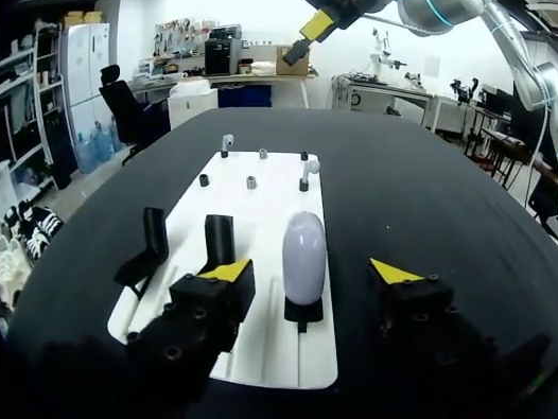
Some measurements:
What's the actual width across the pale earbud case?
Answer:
0.022 m or so.
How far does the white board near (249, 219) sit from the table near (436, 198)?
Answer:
I'd say 0.237 m.
